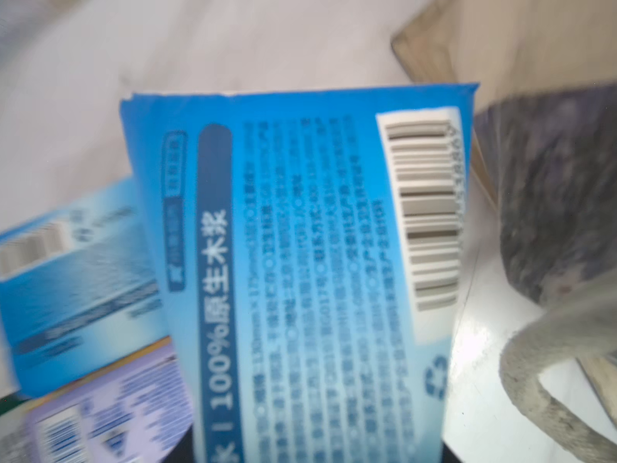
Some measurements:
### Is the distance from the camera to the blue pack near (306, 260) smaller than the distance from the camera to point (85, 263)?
Yes

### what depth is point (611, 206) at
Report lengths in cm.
8.9

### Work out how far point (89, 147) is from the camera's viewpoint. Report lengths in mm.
220

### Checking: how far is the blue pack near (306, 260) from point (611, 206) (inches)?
4.5

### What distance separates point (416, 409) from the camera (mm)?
52

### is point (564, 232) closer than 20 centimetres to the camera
Yes

